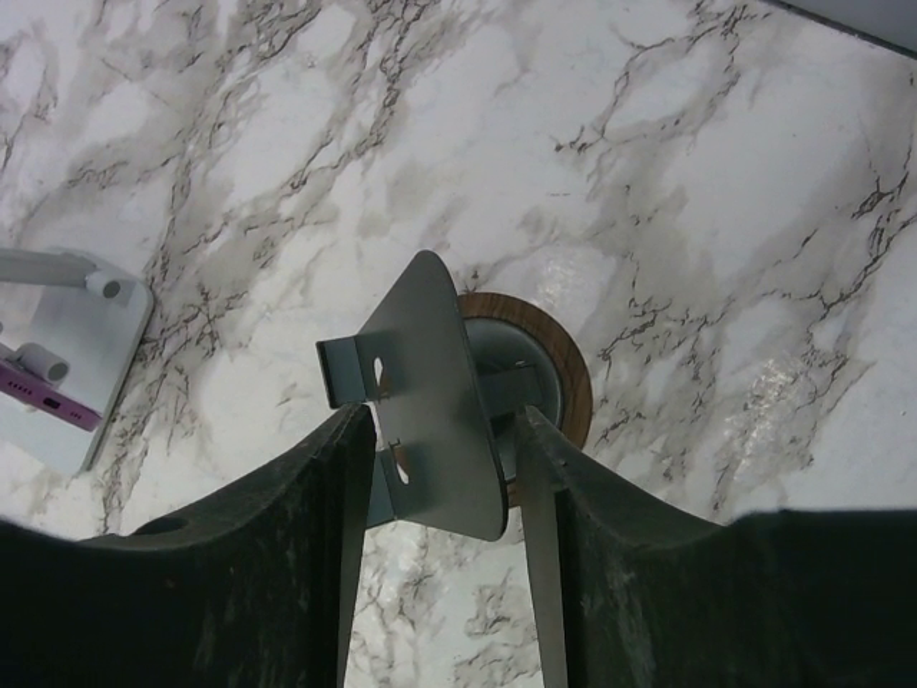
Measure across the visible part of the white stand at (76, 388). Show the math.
True size ~ 11.4 cm
Edges: (76, 252), (76, 472)
Size in pixels = 472 - 252 = 220 px
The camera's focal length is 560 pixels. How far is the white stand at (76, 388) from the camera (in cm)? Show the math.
Depth = focal length * true size / size in pixels = 560 * 11.4 / 220 = 29.0 cm
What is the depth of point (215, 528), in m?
0.071
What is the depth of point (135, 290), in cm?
28.4
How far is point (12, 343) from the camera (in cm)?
31.2
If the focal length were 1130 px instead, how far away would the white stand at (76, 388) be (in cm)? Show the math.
Depth = focal length * true size / size in pixels = 1130 * 11.4 / 220 = 58.6 cm
